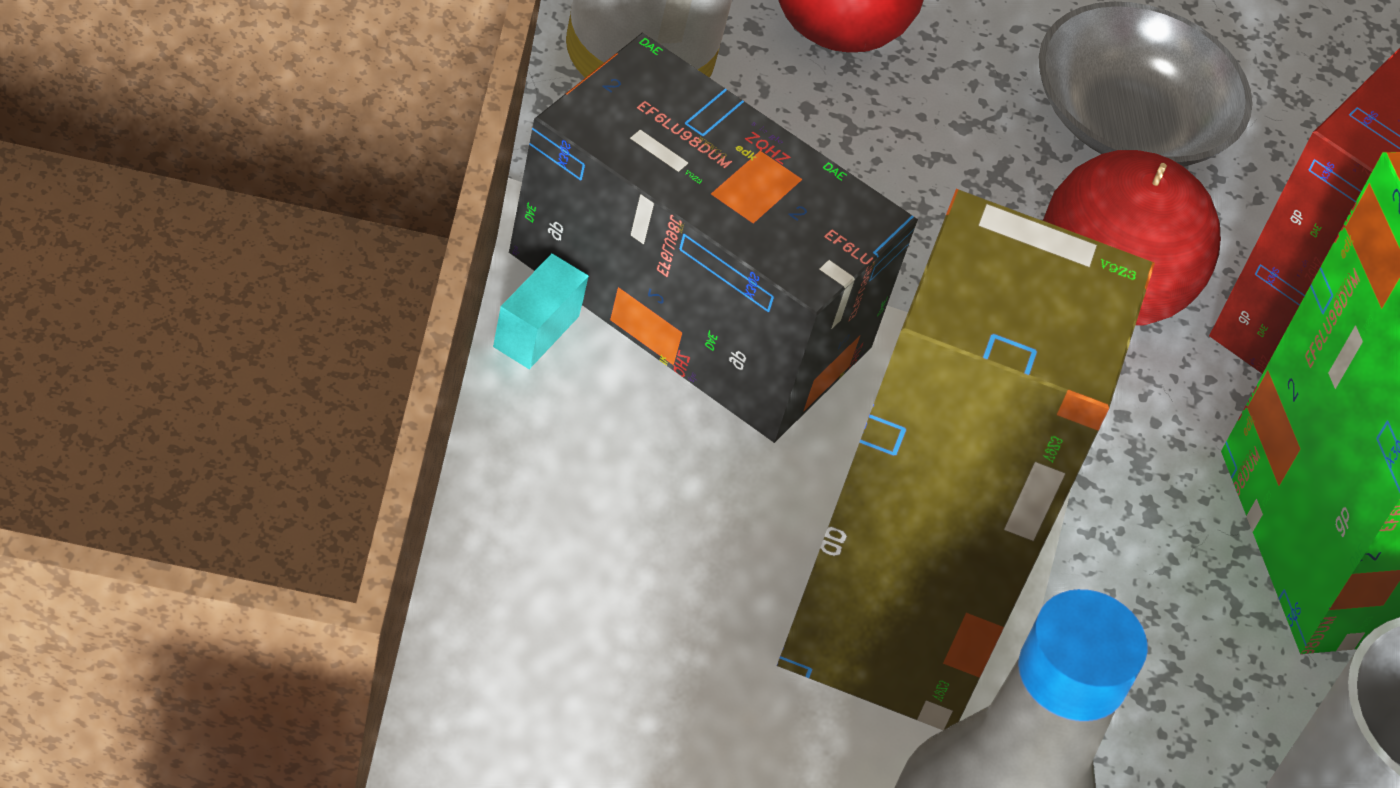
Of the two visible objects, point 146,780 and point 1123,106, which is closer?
point 146,780

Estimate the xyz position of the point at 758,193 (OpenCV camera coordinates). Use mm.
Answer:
(21, -73, 1010)

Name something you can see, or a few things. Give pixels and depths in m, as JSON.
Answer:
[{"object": "bowl", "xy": [1144, 82], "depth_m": 1.195}]

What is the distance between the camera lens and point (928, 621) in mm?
930

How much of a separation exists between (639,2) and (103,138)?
21.5cm

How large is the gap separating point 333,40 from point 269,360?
119 millimetres

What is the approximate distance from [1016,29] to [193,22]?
38.3 centimetres

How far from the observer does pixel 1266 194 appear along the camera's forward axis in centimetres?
117.2

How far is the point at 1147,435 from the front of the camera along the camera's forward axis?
3.537 feet

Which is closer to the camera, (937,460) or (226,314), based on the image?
(937,460)

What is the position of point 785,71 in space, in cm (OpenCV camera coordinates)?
(3.6, -13.5, 116.6)

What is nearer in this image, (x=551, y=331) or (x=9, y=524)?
(x=9, y=524)

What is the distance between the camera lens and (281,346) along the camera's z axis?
1022 mm

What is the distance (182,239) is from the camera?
3.427 feet

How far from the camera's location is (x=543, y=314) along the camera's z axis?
1026 millimetres

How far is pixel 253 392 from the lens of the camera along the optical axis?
1007 millimetres

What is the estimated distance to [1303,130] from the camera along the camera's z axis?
1.20m

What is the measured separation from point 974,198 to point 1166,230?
0.21 metres
